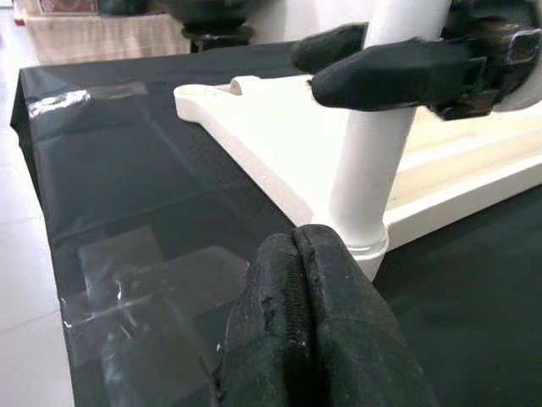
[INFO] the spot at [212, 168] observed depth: 380 millimeters.
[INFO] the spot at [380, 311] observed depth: 64 millimeters.
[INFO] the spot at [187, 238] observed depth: 287 millimeters.
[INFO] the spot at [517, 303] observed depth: 261 millimeters.
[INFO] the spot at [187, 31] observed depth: 1136 millimeters.
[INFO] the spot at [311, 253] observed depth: 78 millimeters.
